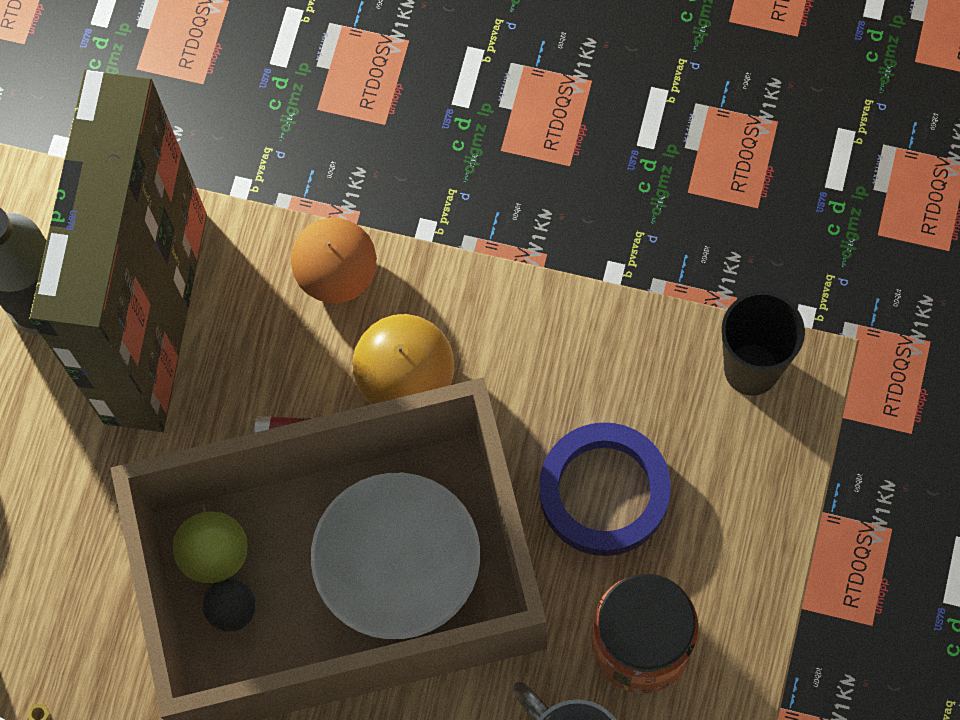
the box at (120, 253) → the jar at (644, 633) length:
0.5 meters
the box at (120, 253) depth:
1.7 meters
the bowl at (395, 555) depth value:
1.8 meters
